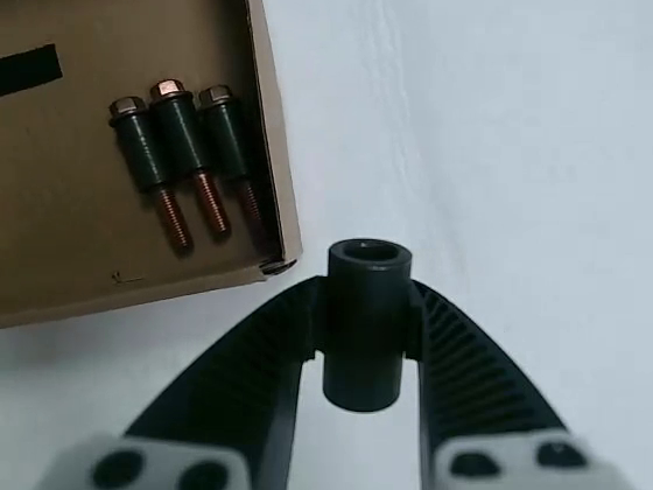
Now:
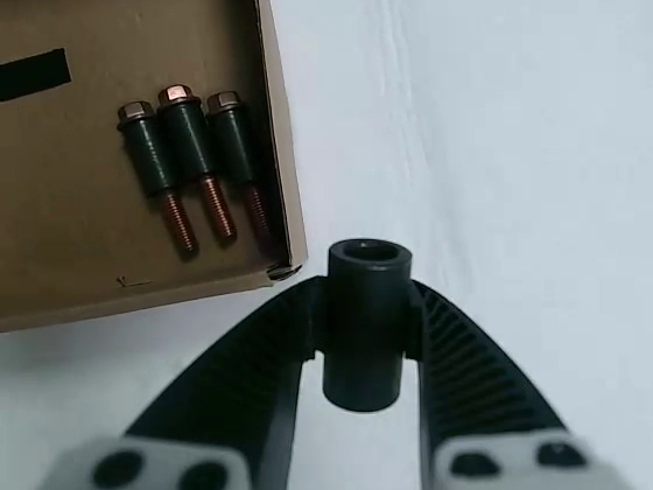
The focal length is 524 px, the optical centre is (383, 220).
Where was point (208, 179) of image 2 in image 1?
[201, 174]
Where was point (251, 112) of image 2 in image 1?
[243, 107]
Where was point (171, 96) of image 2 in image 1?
[163, 91]
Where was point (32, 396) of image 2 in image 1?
[29, 391]
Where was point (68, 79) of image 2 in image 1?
[59, 75]
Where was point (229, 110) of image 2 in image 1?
[221, 104]
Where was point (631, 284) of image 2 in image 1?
[625, 275]
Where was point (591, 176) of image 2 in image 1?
[585, 168]
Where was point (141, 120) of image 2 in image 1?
[133, 116]
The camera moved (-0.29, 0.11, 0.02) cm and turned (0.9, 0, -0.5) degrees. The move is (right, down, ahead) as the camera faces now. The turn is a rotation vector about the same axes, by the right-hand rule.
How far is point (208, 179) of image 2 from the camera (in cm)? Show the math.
Same point in image 1: (201, 174)
Lens distortion: small
Corrected for the turn = (201, 174) rotated by (-0.9, 0, 0.5) degrees = (202, 181)
Parallax in x = 202 - 208 = -6 px, too small to triangulate
Estimated depth ≈ 24.5 cm
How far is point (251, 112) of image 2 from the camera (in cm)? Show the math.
Same point in image 1: (243, 107)
Lens distortion: small
Corrected for the turn = (243, 107) rotated by (-0.9, 0, 0.5) degrees = (244, 114)
Parallax in x = 244 - 251 = -7 px, too small to triangulate
Estimated depth ≈ 24.9 cm
